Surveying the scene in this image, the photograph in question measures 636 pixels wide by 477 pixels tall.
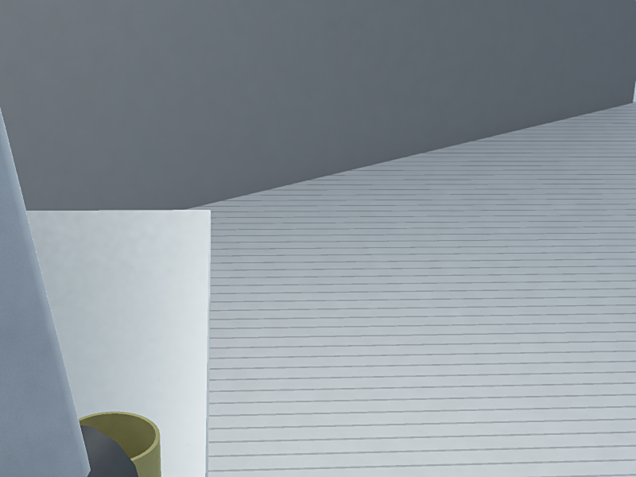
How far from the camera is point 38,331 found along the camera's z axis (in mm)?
556

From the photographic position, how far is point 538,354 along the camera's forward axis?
2891 mm

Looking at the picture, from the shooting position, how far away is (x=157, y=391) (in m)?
1.036

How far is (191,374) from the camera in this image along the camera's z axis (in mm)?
1068

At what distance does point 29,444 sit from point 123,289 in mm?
692

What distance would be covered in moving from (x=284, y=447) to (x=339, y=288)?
86.9 centimetres

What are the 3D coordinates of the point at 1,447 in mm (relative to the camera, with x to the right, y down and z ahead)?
(-159, 105, 560)

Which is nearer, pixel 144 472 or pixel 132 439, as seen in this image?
pixel 144 472

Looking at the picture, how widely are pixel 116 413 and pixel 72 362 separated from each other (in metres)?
0.267

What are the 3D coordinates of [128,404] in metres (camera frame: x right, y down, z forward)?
(-0.173, 0.151, 1.013)

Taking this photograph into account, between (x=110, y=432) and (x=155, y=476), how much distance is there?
61 millimetres

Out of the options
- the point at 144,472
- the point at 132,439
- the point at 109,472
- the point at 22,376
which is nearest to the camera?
the point at 22,376

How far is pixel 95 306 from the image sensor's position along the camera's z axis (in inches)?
47.45

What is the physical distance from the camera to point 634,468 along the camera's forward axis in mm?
2400

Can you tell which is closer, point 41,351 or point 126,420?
point 41,351

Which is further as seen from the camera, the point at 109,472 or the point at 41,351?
the point at 109,472

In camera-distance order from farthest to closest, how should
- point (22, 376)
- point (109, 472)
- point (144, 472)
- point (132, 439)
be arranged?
point (132, 439) → point (144, 472) → point (109, 472) → point (22, 376)

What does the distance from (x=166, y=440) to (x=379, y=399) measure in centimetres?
172.8

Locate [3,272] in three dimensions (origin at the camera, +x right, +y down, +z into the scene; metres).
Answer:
(-0.152, 0.016, 0.537)

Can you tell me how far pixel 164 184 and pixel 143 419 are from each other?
9.723ft

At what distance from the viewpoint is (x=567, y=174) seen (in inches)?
169.71

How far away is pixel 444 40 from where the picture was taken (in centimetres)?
440.9

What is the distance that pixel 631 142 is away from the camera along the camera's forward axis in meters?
4.744
